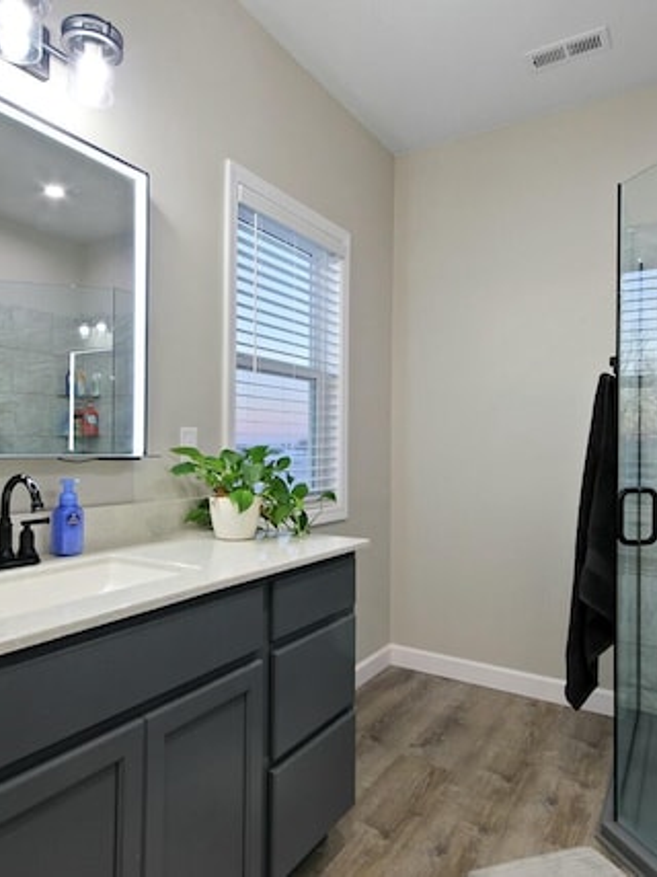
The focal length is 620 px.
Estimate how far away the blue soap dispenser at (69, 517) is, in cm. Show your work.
Edge pixels: (67, 477), (67, 557)
Actual size ~ 19.9 cm
Size in pixels = 557 - 477 = 80 px
Depth = focal length * actual size / size in pixels = 620 * 19.9 / 80 = 154.2 cm
